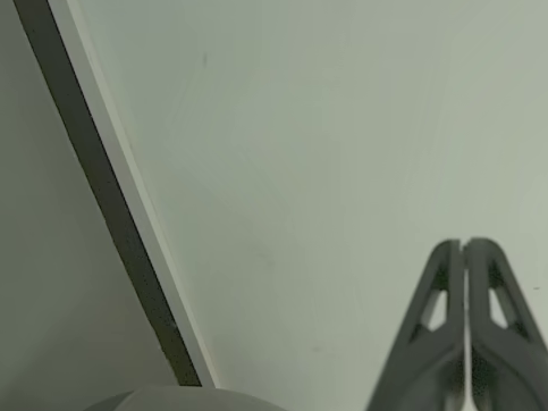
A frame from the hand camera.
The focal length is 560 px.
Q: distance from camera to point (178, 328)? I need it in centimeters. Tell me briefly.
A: The distance between the lens and point (178, 328) is 96.7 cm.
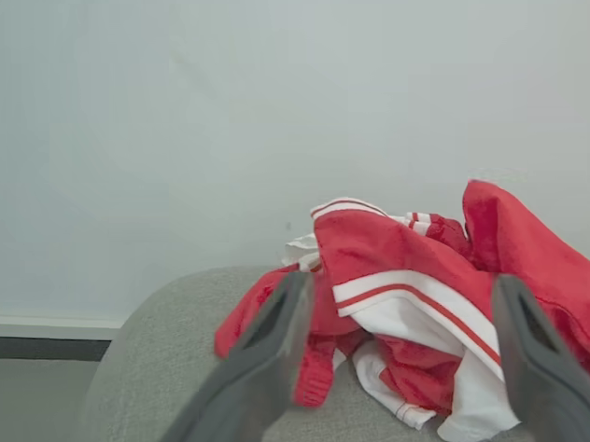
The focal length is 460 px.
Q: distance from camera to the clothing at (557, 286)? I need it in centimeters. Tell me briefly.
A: The distance between the lens and the clothing at (557, 286) is 20.7 cm.
